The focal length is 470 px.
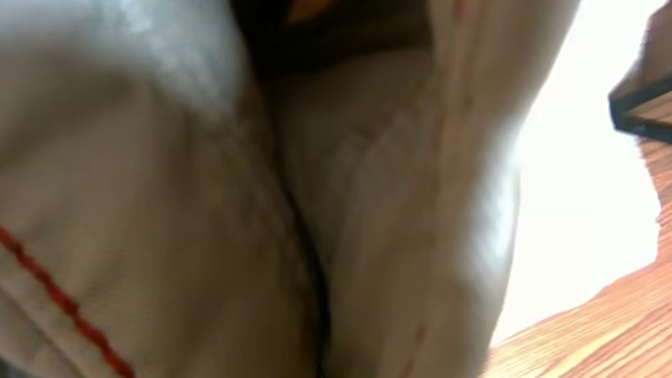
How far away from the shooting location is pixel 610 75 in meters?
0.311

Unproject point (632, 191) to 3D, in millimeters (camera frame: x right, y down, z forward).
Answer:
(204, 2, 331)

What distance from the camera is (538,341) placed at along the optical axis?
1.079 ft

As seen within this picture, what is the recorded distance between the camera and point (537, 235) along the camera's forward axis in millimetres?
314

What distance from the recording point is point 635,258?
0.342 meters

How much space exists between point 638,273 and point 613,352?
0.062 metres

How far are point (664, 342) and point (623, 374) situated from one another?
0.041 metres

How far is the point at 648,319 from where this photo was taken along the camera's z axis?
1.164 ft

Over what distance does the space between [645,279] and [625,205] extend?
0.062 m

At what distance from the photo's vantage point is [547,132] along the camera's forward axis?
30.4 cm

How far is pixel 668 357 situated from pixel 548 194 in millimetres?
180

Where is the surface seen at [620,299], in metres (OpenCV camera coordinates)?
(0.205, 0.080, 0.344)

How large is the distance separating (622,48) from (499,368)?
0.742 feet

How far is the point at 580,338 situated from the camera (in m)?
0.339

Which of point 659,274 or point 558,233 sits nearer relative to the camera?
point 558,233

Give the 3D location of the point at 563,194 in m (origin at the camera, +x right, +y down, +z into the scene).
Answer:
(0.149, 0.003, 0.315)

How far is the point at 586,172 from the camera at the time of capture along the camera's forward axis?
1.043ft

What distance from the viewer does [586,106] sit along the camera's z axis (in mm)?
310

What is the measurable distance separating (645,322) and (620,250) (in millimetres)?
66

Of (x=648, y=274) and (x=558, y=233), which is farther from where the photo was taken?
(x=648, y=274)
